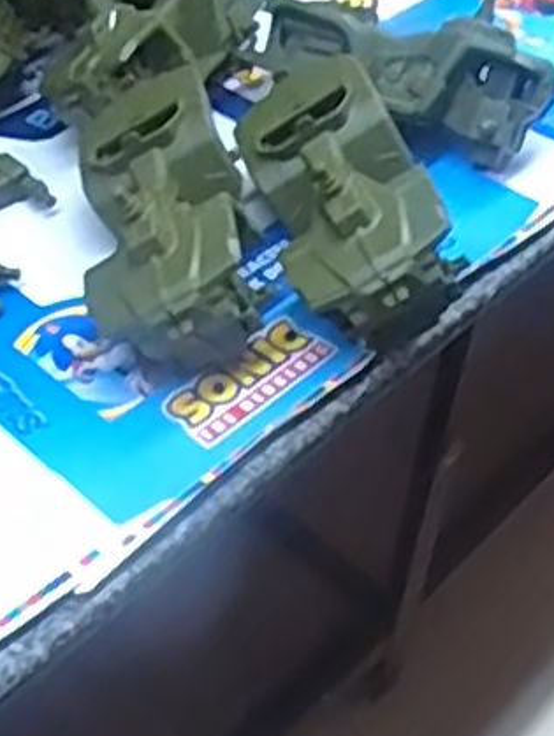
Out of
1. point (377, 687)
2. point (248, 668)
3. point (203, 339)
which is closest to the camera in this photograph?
point (203, 339)

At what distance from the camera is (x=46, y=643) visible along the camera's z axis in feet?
1.331

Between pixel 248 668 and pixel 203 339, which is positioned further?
pixel 248 668

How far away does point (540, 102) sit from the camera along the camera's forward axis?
0.600 meters

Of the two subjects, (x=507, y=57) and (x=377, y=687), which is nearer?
(x=507, y=57)

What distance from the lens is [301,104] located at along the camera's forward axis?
56.9 centimetres

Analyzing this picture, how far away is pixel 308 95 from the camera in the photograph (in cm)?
56.8

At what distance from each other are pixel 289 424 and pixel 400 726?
75.7cm

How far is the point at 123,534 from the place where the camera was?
436mm

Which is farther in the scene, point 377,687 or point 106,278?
point 377,687

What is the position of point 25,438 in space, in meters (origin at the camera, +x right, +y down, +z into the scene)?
(-0.113, 0.031, 0.473)

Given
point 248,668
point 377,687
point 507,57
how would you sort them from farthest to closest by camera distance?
point 377,687 > point 248,668 > point 507,57

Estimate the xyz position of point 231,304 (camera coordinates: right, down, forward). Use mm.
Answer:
(-20, -28, 467)

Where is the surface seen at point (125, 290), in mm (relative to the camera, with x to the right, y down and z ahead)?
(-68, -35, 475)

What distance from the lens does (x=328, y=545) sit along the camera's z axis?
0.997 meters

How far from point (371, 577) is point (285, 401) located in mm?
555

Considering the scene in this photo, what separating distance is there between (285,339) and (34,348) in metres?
0.123

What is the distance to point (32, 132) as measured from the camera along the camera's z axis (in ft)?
2.120

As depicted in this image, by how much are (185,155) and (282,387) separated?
0.421 ft

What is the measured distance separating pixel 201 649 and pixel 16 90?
21.04 inches

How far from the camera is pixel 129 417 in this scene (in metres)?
0.488

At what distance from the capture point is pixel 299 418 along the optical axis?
48.9 cm

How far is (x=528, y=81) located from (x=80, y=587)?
0.370 metres
